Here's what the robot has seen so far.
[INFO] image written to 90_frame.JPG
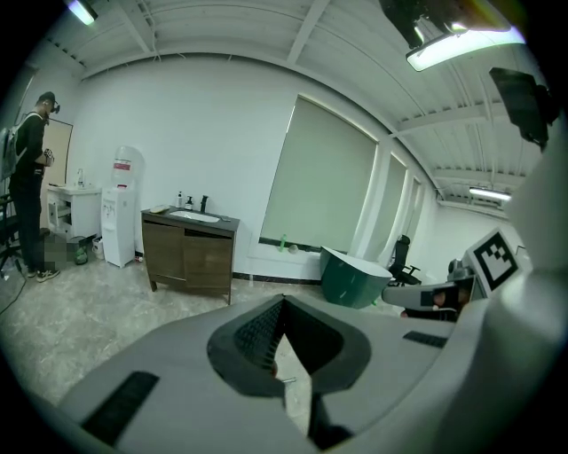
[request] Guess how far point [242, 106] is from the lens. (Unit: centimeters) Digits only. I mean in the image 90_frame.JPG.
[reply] 115
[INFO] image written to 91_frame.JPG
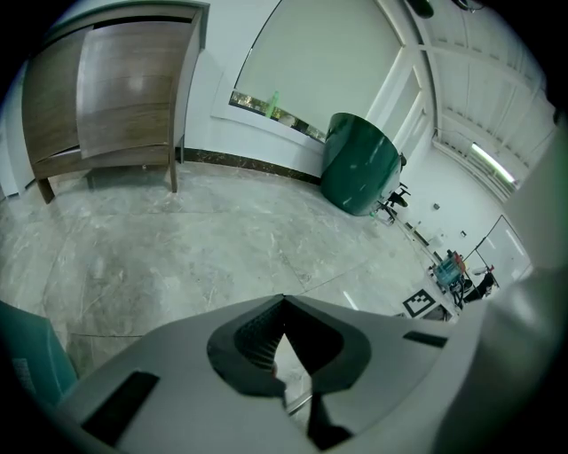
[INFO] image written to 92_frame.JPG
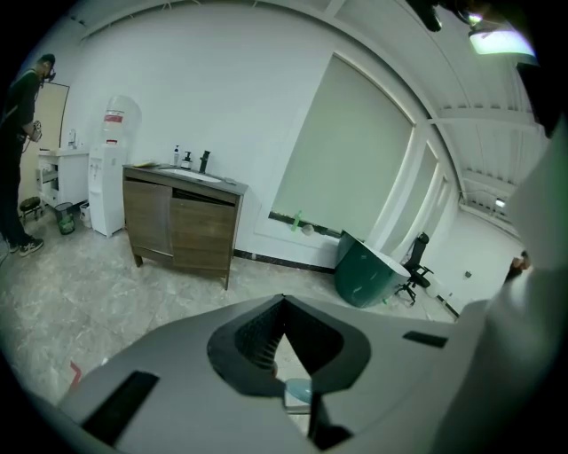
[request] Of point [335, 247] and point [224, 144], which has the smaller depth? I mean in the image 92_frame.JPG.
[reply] point [224, 144]
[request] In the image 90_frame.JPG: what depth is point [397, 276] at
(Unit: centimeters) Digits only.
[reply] 196
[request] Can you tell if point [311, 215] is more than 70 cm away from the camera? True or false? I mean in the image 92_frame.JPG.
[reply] true
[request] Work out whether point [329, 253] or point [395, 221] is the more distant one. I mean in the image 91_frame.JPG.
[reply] point [395, 221]
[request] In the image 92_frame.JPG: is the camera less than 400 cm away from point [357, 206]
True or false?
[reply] true
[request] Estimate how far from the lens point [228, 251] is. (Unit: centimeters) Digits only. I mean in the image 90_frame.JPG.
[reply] 102
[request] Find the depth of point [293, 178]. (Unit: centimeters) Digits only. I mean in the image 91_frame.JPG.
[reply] 133
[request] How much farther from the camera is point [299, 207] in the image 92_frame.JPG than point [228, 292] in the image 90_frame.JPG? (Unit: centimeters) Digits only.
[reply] 34
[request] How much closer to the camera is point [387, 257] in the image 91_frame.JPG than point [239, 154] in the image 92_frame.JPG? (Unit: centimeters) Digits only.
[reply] 15
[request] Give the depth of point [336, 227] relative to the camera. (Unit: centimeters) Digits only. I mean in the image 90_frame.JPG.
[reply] 195
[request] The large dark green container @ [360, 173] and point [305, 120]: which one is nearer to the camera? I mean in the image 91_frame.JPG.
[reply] large dark green container @ [360, 173]
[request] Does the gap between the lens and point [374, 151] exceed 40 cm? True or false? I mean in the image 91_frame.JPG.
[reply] true
